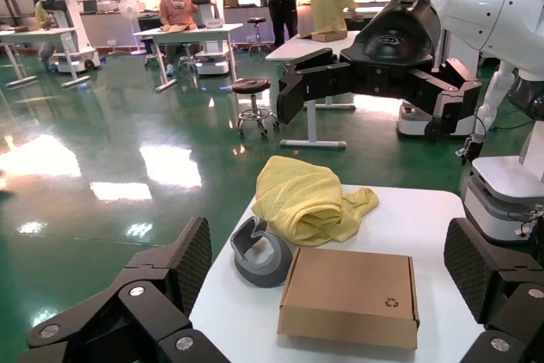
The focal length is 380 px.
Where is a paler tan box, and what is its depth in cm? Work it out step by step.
Position in the image: (350, 292)
Opposite edges: (284, 291), (415, 303)
Size in the image = √((415 − 284)² + (303 − 291)²) = 132 px
Real size ≈ 23.3 cm
Depth = focal length × real size ÷ size in the image = 380 × 23.3 ÷ 132 = 67.1 cm
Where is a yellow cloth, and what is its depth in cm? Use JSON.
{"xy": [312, 201], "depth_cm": 93.1}
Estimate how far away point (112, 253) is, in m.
2.187
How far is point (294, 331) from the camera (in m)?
0.625
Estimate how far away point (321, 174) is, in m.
1.039
